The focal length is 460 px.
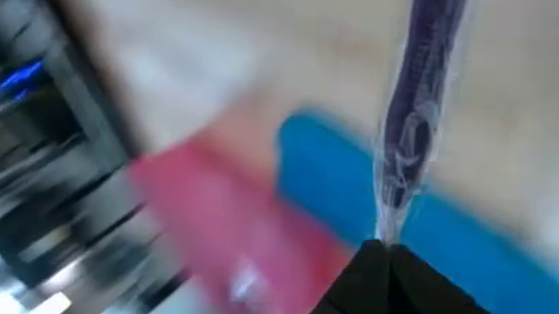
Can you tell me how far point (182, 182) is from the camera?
369mm

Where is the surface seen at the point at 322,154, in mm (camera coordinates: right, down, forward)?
(25, -1, 258)

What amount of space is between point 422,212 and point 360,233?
6.4 centimetres

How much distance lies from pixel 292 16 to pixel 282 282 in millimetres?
175

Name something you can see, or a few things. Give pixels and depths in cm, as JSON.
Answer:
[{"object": "single wrapped toothbrush", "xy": [422, 94], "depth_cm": 9.4}]

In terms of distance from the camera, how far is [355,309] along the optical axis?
0.229ft

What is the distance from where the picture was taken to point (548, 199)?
0.16 metres

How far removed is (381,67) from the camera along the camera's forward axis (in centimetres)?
18.8

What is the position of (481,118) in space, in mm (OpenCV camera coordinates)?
(75, -15, 162)

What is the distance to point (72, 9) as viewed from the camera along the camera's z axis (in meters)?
0.45

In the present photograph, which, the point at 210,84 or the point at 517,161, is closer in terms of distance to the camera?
the point at 517,161

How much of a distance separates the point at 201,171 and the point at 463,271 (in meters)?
0.23

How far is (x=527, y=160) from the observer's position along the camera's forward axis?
15.5cm

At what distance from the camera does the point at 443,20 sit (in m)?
0.09

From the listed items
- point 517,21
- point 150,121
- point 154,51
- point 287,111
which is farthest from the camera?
point 150,121

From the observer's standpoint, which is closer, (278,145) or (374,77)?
(374,77)

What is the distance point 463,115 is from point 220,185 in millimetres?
227

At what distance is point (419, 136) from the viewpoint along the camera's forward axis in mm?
95
